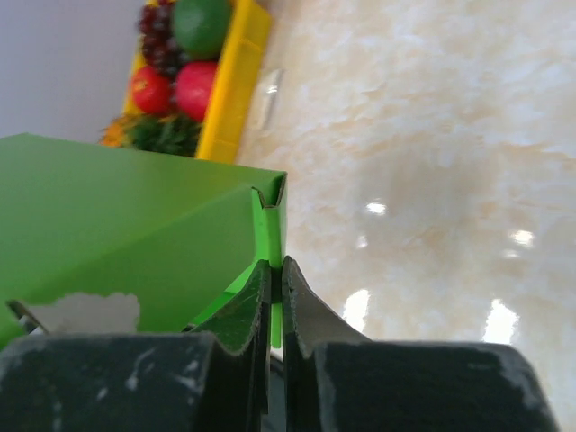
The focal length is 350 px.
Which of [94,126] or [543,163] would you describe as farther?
[94,126]

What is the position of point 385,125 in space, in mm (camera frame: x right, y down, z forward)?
(95, -91, 341)

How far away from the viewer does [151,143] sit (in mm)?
490

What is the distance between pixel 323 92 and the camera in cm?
39.2

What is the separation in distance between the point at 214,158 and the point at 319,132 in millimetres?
139

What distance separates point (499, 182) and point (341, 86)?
0.19m

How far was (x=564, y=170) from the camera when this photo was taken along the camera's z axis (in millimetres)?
249

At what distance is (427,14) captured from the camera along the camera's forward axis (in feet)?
1.05

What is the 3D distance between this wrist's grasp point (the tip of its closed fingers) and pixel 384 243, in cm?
20.8

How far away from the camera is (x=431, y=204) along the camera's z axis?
1.011 ft

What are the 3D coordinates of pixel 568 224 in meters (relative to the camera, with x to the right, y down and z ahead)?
(0.198, 0.004, 0.246)

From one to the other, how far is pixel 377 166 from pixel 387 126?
0.04 m

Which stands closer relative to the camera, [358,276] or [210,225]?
[210,225]

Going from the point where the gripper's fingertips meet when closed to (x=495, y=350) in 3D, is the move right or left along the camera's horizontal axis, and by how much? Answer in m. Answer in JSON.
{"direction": "right", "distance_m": 0.024}

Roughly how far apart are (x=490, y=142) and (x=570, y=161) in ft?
0.18

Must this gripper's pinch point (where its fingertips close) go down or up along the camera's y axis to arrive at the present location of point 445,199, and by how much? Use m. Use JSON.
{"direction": "up", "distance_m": 0.037}

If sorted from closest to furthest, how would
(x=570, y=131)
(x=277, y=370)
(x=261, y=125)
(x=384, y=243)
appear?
(x=277, y=370)
(x=570, y=131)
(x=384, y=243)
(x=261, y=125)

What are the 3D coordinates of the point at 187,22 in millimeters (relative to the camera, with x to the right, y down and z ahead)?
(-112, -219, 390)

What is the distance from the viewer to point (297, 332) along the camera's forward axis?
76 millimetres

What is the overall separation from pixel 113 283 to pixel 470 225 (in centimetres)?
27.5

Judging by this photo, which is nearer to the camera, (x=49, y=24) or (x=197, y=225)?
(x=197, y=225)

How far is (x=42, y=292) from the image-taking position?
0.08 meters

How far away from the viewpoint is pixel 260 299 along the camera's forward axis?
99 millimetres

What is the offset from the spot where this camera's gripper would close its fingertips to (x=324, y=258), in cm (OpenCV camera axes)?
(4.3, 2.2, 22.8)

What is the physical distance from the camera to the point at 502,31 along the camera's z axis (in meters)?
0.28

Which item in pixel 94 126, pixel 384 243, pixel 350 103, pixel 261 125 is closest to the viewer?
pixel 384 243

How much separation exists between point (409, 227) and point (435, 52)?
159mm
